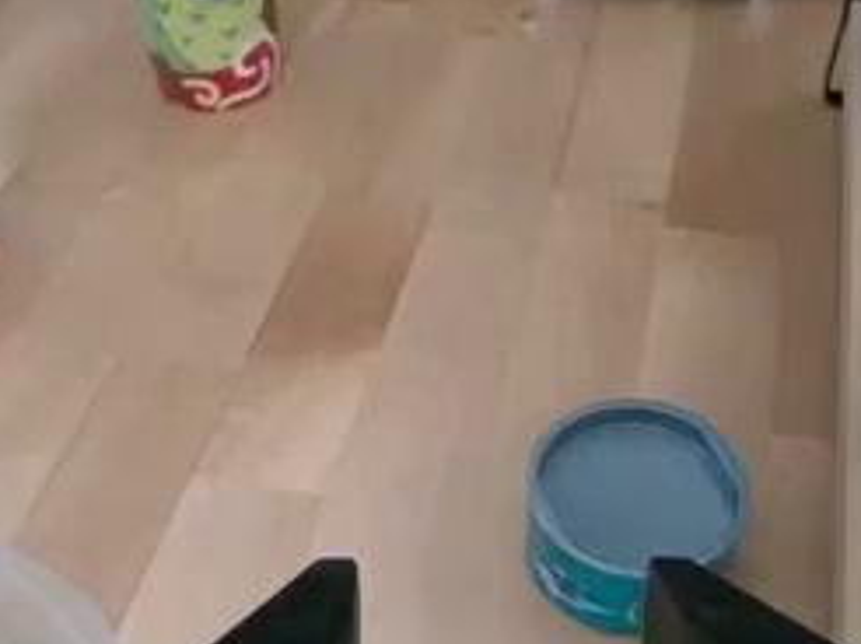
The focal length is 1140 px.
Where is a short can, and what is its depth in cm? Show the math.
Position in the image: (635, 509)
Opposite edges: (533, 576), (716, 429)
Size in the image = √((716 - 533)² + (576 - 429)²) = 235 px
Physical size ≈ 7.1 cm
Distance from the camera = focal length × physical size / size in the image = 1140 × 7.1 / 235 = 34.4 cm
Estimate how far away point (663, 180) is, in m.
0.47
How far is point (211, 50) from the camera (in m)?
0.50
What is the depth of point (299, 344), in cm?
42.4
